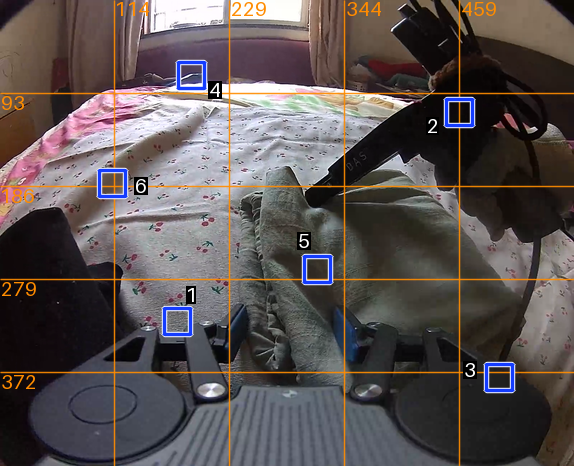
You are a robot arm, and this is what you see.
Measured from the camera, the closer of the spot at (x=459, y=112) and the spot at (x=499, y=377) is the spot at (x=499, y=377).
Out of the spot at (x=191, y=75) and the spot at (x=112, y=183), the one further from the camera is the spot at (x=191, y=75).
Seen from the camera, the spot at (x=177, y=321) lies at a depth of 14.9cm.
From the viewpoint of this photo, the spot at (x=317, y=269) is 15.9cm away.
